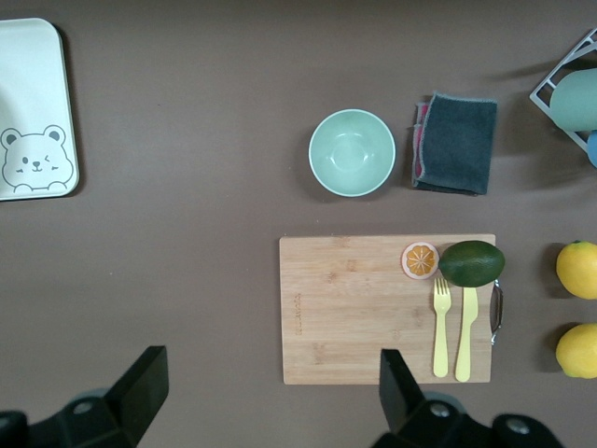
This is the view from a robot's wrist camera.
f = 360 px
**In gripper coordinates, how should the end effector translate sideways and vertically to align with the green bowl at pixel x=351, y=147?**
right 89 millimetres, up 133 millimetres

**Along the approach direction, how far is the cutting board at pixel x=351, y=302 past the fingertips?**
~387 millimetres

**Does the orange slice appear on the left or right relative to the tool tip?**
right

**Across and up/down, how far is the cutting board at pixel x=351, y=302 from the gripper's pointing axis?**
right 93 millimetres, down 106 millimetres

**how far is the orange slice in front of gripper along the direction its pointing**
~379 millimetres

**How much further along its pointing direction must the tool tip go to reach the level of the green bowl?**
~391 millimetres

